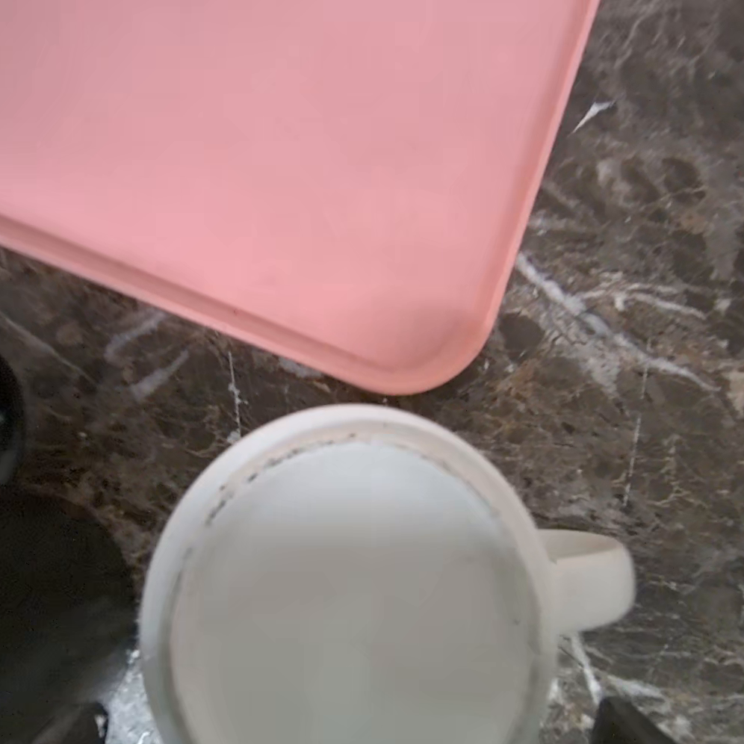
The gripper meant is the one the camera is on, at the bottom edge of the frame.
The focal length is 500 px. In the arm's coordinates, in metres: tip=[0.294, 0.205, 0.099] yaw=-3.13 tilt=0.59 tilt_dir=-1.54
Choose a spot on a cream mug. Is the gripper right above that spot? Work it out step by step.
Cream mug: pixel (344, 626)
Going straight down, the gripper lands at: (342, 728)
Error right in the image ≈ 0.000 m
Error up in the image ≈ 0.018 m
Image right, in the arm's axes = (cos(yaw), sin(yaw)) = (cos(-3.13), sin(-3.13)) = (-1.000, -0.012)
Image up, in the arm's axes = (-sin(yaw), cos(yaw)) = (0.012, -1.000)
Move = error right · image right + error up · image up = 0.000 · (-1.000, -0.012) + 0.018 · (0.012, -1.000) = (0.000, -0.018) m
Goal = tip + move = (0.294, 0.205) + (0.000, -0.018) = (0.294, 0.187) m
Distance to move = √(0.000² + (-0.018)²) = 0.018 m
Lined up (within 0.02 m)? 0.018 < 0.02, so yes
